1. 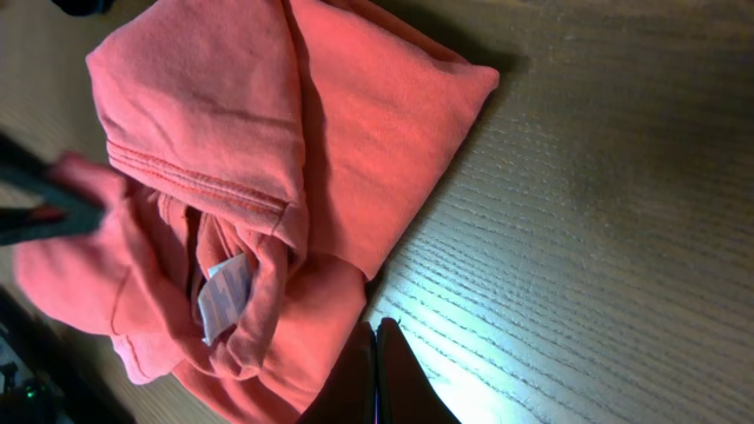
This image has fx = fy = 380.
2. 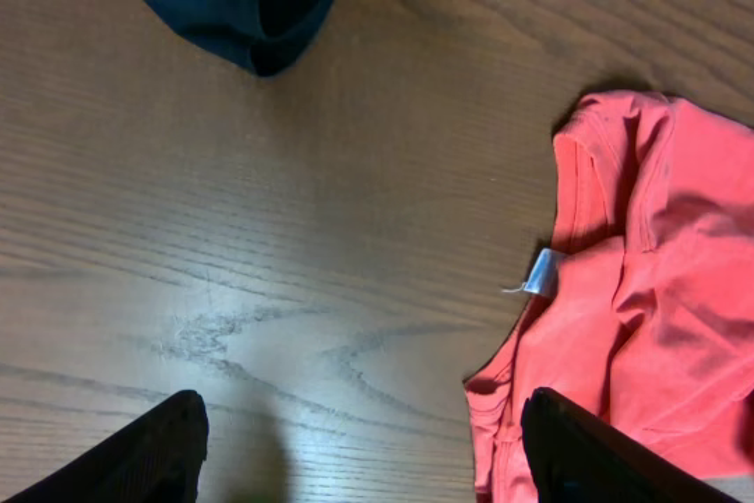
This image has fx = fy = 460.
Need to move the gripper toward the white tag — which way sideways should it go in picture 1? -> Left.
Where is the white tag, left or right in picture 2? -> Right.
